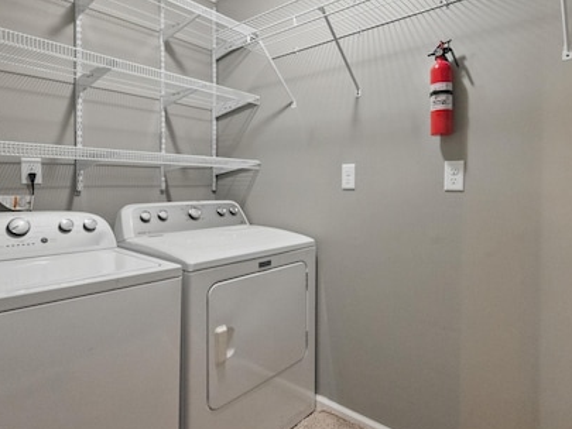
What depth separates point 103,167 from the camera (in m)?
1.98

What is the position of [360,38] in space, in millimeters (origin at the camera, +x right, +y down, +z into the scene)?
(374, -875, 1662)

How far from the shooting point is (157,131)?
2.17 metres

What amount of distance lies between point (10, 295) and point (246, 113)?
63.7 inches

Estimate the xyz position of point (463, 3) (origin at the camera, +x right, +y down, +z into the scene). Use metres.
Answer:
(0.73, -0.86, 1.33)

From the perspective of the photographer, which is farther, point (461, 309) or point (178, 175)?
point (178, 175)

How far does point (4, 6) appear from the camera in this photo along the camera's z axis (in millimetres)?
1607

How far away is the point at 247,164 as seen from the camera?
2103mm

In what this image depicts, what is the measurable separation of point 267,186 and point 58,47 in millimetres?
1238

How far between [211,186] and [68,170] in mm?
838

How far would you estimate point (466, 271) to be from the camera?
56.3 inches

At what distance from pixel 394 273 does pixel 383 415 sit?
2.27ft

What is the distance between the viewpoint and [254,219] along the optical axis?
227 cm

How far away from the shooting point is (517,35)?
1.21m

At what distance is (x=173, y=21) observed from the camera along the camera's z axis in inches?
84.8

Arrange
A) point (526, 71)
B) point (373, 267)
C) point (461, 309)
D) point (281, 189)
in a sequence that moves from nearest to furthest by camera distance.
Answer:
1. point (526, 71)
2. point (461, 309)
3. point (373, 267)
4. point (281, 189)

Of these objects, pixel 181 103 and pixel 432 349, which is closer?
pixel 432 349

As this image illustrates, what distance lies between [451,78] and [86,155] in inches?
62.6

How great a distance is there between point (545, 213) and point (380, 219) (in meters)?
0.66

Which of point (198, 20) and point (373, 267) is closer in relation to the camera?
point (373, 267)

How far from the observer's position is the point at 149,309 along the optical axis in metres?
1.23

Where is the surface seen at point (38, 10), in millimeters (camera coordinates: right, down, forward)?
(-1173, -982, 1697)

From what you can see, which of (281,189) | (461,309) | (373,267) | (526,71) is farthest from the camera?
(281,189)
